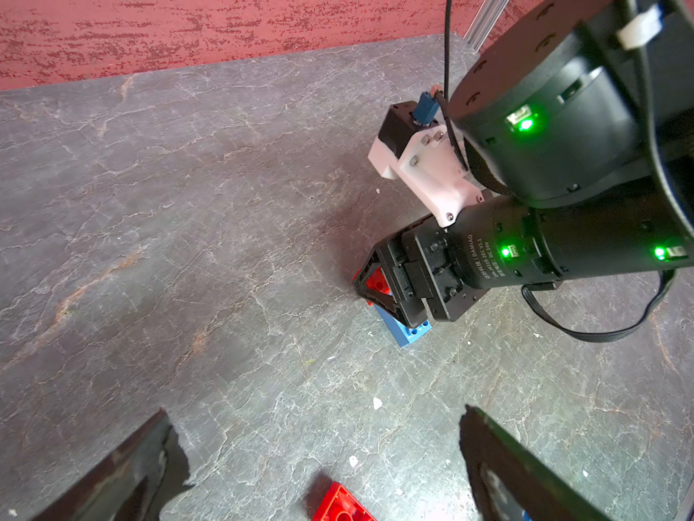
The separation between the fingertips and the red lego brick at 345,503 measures 166mm.
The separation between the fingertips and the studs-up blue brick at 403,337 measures 209mm.
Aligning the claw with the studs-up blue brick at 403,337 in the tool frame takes 84mm right and 106mm down.
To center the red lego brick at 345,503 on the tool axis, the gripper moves 20mm right and 156mm down.
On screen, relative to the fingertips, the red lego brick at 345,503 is lower.
